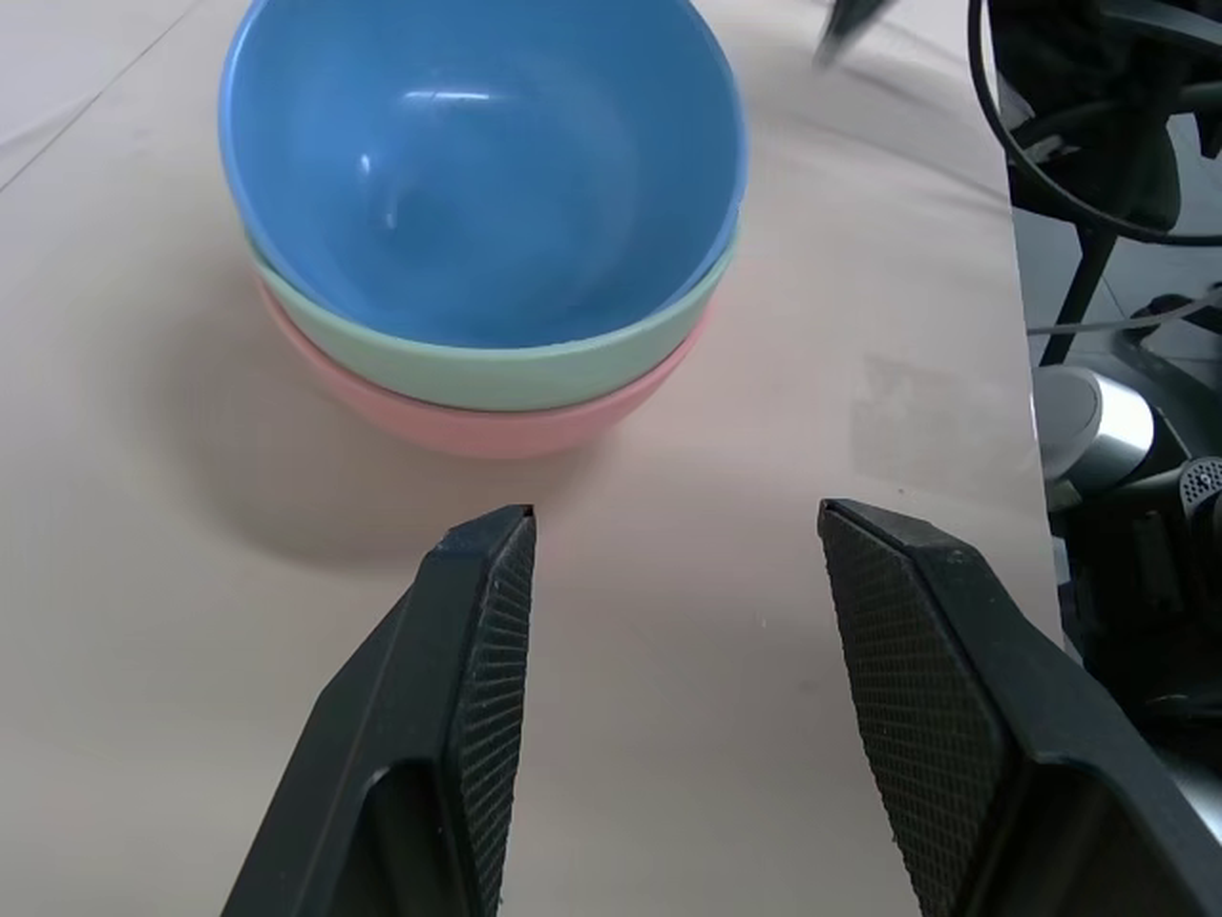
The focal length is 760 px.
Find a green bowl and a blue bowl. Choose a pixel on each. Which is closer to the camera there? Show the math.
Green bowl: at (501, 365), depth ≈ 16.6 cm
Blue bowl: at (480, 161), depth ≈ 25.3 cm
Compare the depths: 16.6 < 25.3
Answer: green bowl
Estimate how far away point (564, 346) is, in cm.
16.6
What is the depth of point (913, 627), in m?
0.072
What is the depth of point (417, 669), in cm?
6.5
